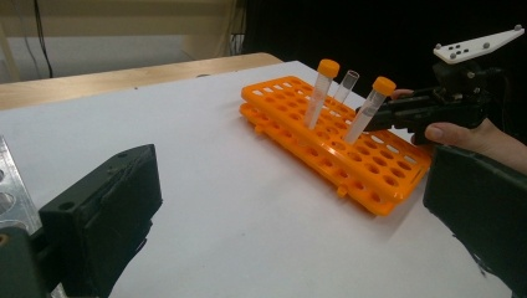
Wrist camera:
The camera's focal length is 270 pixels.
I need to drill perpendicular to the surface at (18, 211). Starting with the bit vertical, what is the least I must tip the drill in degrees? 5 deg
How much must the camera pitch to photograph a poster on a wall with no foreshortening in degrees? 37 deg
